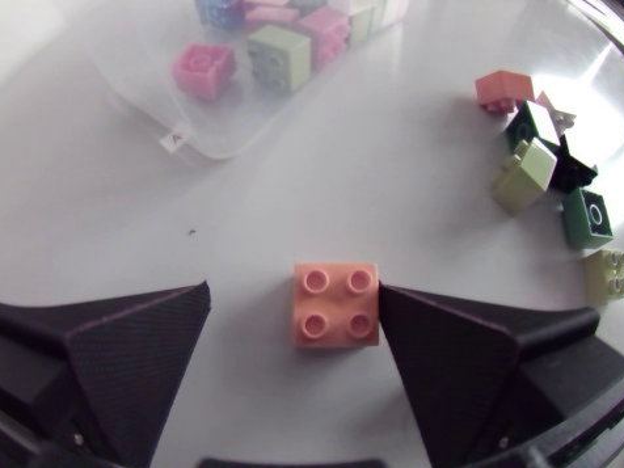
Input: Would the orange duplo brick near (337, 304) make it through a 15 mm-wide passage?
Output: Nope
